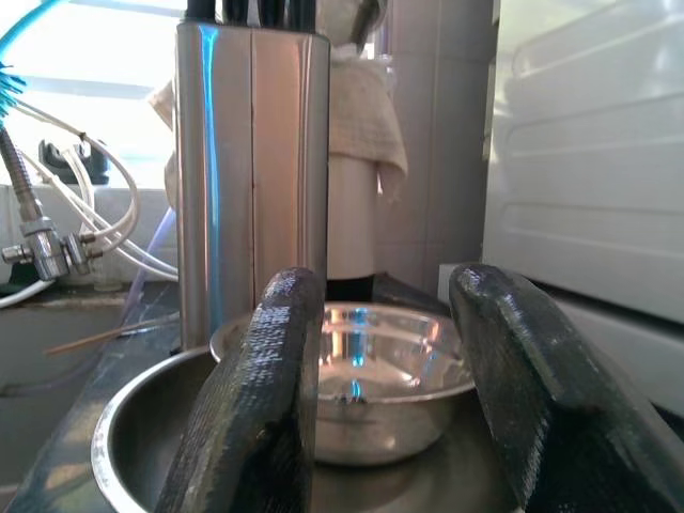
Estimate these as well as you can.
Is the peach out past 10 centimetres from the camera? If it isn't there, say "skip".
skip
From this vantage point, how far off is the surface at x=370, y=351, in cm?
Approximately 25.7 centimetres.
